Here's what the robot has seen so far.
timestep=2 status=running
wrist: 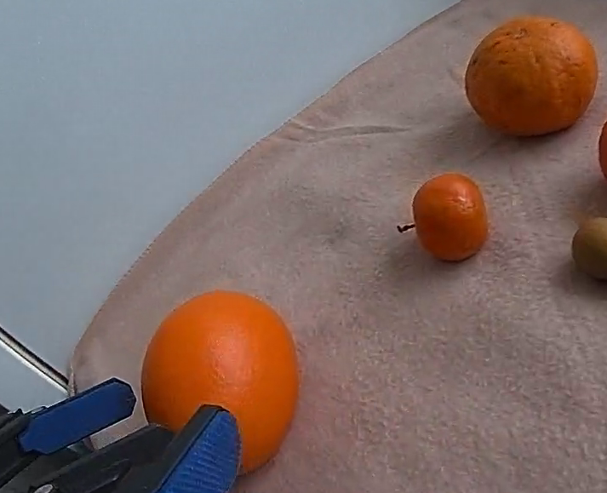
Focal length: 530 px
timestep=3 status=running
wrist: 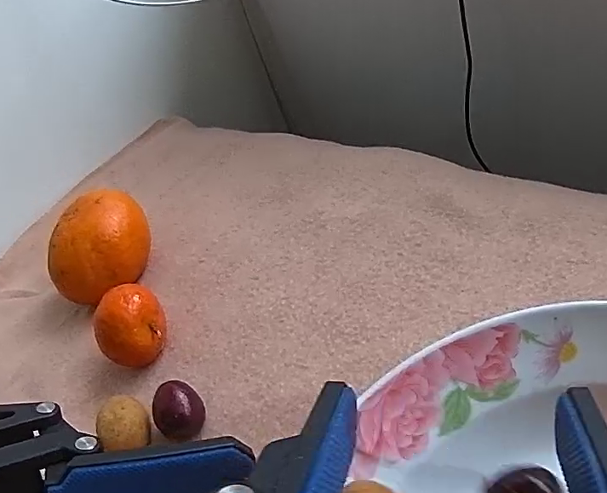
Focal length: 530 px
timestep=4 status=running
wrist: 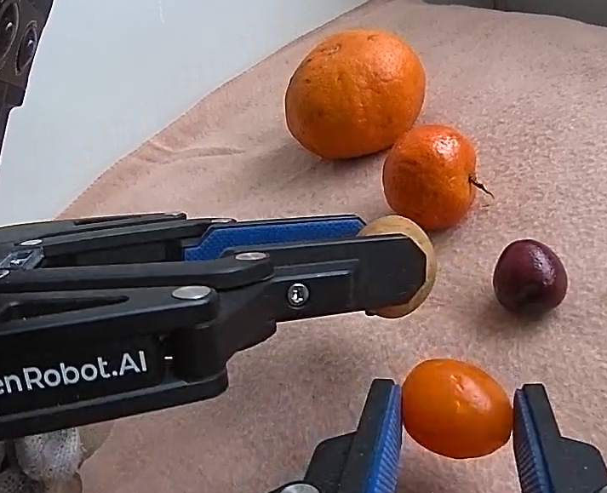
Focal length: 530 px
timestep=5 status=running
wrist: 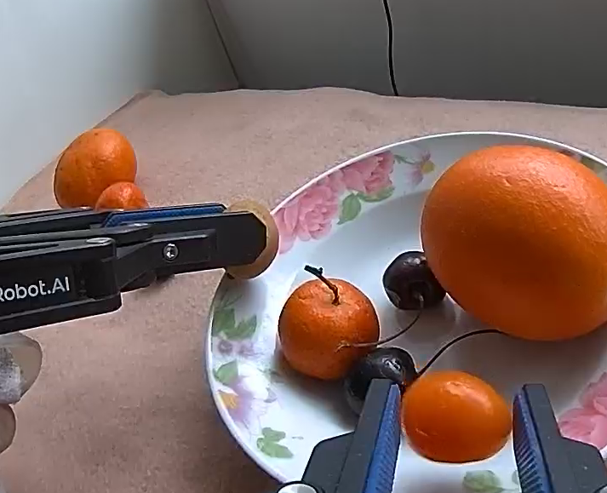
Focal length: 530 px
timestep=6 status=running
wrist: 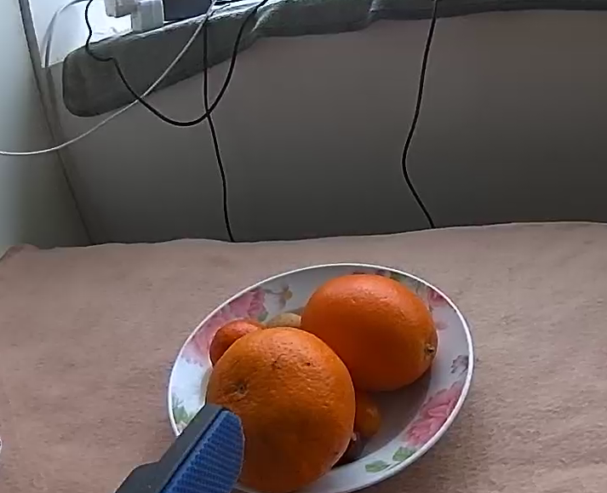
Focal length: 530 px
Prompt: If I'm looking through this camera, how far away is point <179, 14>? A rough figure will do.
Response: approx. 60cm

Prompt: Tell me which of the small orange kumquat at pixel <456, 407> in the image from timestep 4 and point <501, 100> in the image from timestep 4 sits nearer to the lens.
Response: the small orange kumquat at pixel <456, 407> in the image from timestep 4

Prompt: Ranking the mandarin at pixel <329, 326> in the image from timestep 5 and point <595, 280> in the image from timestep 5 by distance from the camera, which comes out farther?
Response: the mandarin at pixel <329, 326> in the image from timestep 5

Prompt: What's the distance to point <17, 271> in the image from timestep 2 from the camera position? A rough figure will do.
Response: approx. 30cm

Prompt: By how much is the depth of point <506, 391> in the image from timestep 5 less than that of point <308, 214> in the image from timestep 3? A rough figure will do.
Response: 13cm

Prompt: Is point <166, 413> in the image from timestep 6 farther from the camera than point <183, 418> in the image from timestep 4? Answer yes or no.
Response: yes

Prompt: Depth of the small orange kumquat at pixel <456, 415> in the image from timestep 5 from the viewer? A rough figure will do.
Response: approx. 11cm

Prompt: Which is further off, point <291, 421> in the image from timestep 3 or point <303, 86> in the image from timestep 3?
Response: point <303, 86> in the image from timestep 3

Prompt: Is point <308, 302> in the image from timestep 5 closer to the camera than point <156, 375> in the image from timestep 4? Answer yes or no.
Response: no

